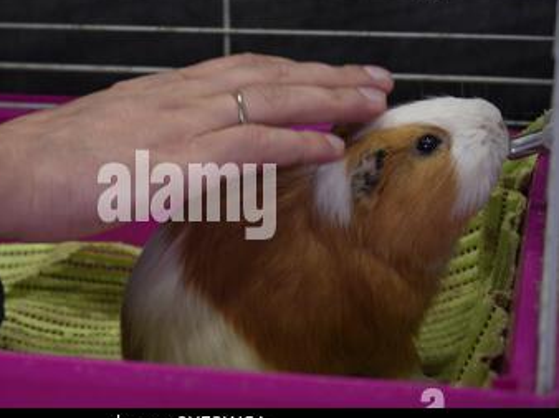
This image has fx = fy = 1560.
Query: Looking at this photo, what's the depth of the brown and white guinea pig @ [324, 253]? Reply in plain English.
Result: Close to 0.722 m.
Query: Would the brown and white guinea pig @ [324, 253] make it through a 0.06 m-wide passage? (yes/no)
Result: No.
